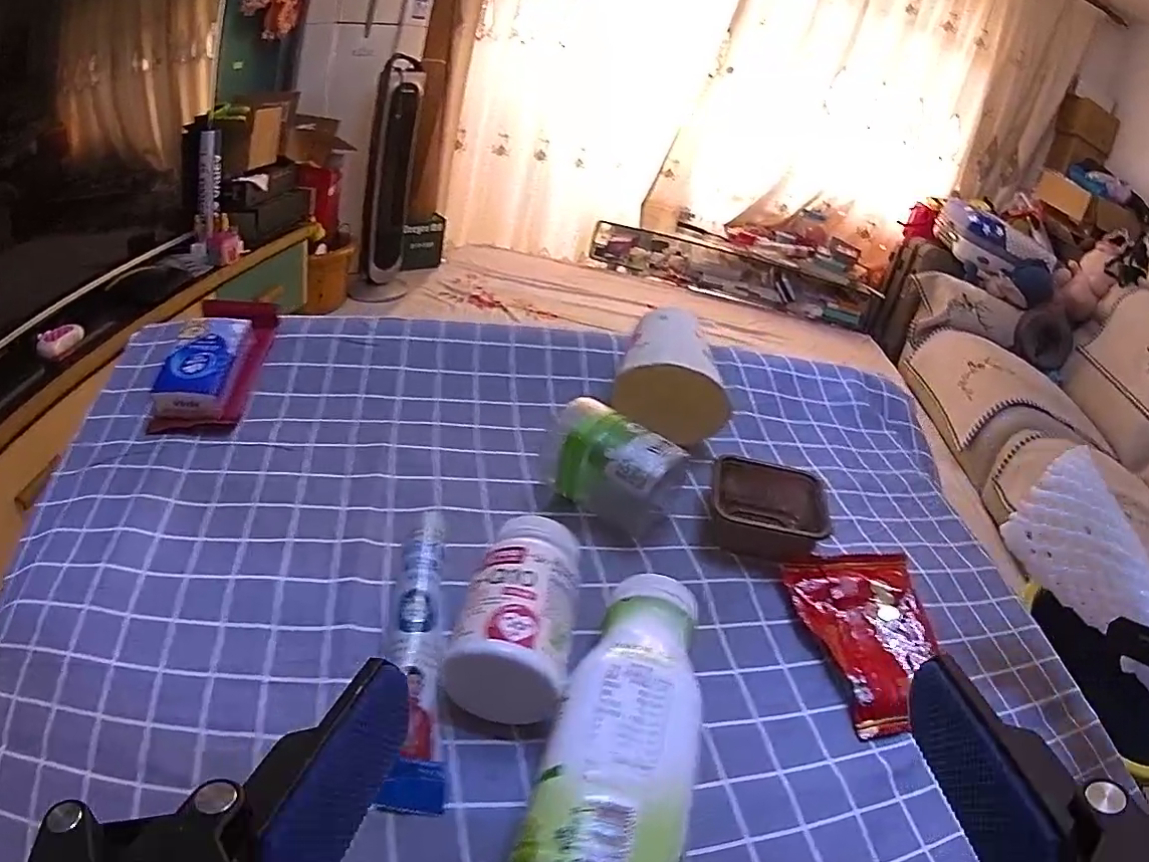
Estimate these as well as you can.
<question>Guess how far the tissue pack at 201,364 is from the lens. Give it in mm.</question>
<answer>about 312 mm</answer>
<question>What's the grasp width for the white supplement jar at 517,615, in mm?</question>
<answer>about 43 mm</answer>
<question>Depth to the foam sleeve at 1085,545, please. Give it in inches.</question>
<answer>about 10.8 in</answer>
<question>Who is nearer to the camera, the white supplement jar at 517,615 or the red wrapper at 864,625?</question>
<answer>the white supplement jar</answer>
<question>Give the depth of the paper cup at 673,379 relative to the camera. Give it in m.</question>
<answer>about 0.384 m</answer>
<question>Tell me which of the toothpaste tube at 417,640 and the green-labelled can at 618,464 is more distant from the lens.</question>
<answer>the green-labelled can</answer>
